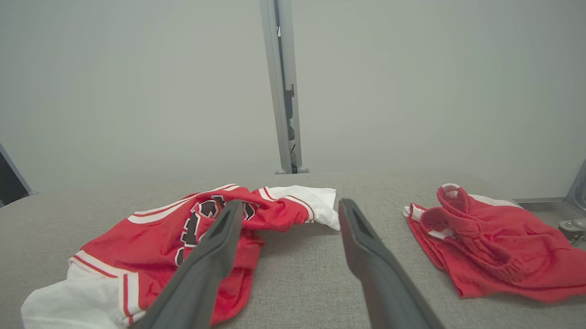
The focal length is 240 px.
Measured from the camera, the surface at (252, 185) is 17.8 inches away.
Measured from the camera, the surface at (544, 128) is 28.3 inches away.
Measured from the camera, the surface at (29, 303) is 8.2 inches away.
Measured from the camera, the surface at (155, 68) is 27.1 inches away.
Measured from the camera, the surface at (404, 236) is 11.5 inches away.
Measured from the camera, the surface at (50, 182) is 33.1 inches away.
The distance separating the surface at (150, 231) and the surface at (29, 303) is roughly 5.0 inches.
